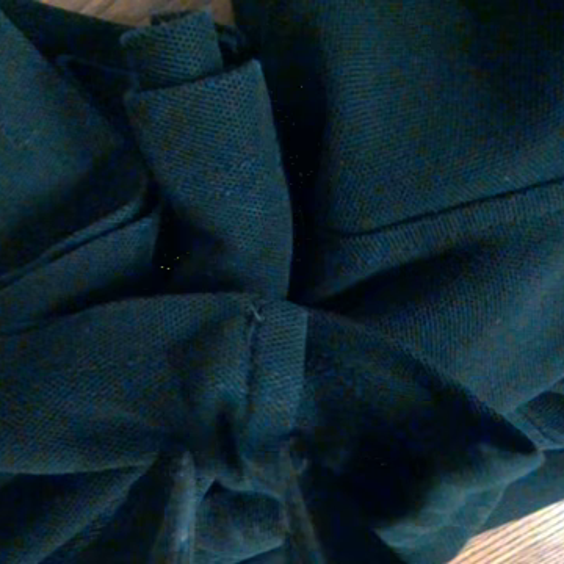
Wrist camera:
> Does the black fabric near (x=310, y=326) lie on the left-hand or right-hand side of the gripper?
Right
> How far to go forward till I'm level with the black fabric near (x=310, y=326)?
1.8 cm
